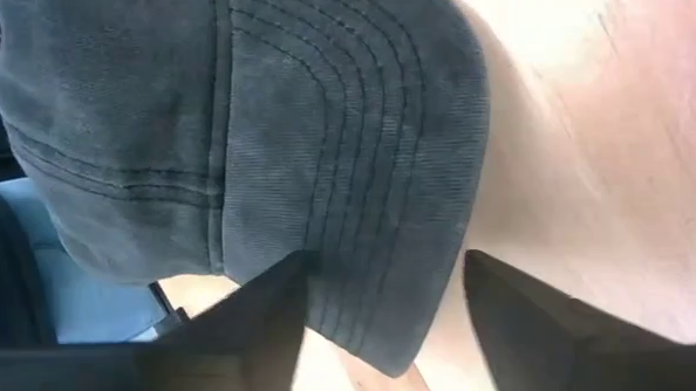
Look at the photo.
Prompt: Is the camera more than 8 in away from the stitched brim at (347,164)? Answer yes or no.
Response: No.

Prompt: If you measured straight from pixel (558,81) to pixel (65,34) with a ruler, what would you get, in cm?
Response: 13.5 cm.

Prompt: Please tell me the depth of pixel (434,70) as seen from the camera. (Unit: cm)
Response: 9.3 cm.

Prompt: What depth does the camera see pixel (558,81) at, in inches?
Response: 3.9 in.

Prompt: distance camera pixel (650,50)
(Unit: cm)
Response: 8.7 cm.

